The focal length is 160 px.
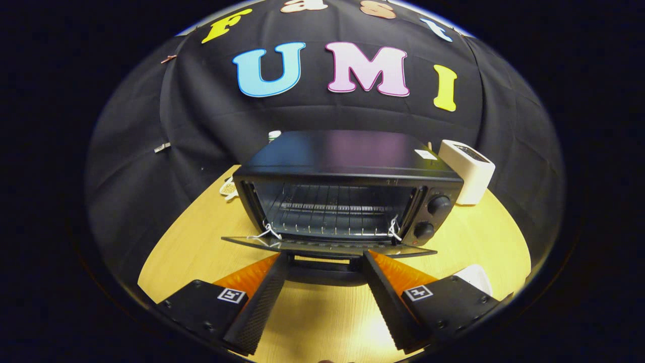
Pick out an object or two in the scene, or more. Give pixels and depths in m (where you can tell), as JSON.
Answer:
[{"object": "black toaster oven", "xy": [347, 151], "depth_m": 0.252}, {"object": "wire rack", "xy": [335, 209]}, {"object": "white box-shaped appliance", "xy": [466, 171], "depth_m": 0.345}]

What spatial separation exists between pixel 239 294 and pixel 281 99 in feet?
2.486

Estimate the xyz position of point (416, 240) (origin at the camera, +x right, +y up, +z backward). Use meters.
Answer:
(0.172, -0.115, -0.269)

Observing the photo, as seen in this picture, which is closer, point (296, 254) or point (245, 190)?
point (296, 254)

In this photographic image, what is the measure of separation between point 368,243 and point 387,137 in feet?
0.797

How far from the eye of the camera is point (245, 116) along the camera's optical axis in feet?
2.093

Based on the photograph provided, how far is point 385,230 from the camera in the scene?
0.956 feet

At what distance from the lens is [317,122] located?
2.214 feet

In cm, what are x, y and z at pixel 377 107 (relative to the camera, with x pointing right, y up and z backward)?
(22.4, 40.8, -62.0)

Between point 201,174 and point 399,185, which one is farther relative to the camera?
point 201,174

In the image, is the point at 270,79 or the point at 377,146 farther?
the point at 270,79

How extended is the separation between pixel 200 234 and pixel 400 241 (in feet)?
1.547

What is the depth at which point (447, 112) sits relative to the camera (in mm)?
593

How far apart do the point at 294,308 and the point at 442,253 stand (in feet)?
1.035

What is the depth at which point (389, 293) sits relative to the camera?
0.240 feet

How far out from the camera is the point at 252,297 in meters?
0.068

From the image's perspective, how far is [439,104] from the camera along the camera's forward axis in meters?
0.573

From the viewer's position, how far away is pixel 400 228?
260mm
